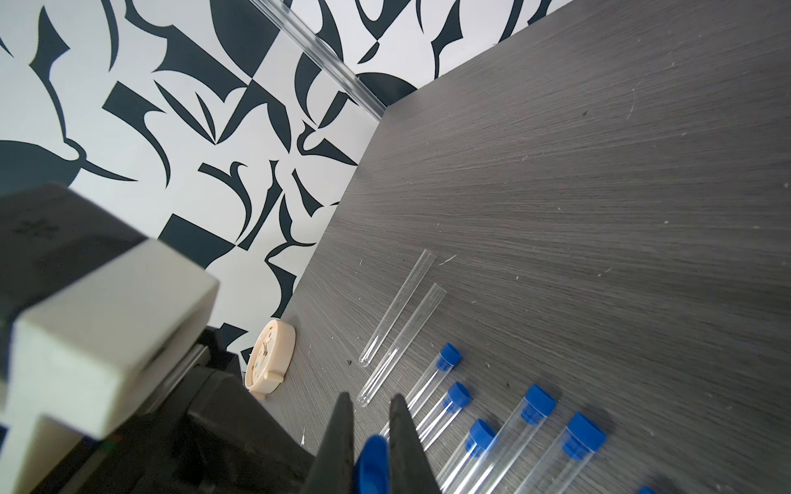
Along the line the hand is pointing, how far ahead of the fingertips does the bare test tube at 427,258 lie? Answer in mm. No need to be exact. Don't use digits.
two hundred thirty-eight millimetres
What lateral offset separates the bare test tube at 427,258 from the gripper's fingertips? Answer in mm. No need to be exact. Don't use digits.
right: fifty-three millimetres
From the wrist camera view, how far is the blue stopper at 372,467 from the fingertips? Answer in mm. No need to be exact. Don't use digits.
thirty-three millimetres
